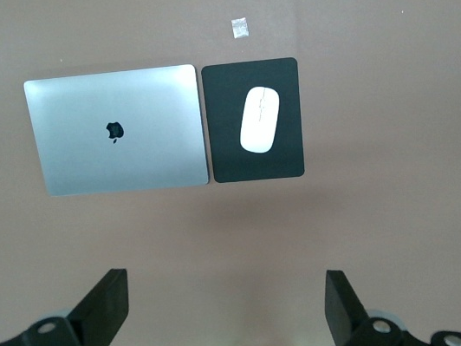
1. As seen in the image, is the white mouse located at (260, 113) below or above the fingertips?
above
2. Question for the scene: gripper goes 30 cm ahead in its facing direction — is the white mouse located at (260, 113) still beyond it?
yes
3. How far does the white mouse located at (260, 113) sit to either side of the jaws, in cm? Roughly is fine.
right 3 cm
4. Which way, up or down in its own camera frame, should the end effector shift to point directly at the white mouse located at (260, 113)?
up
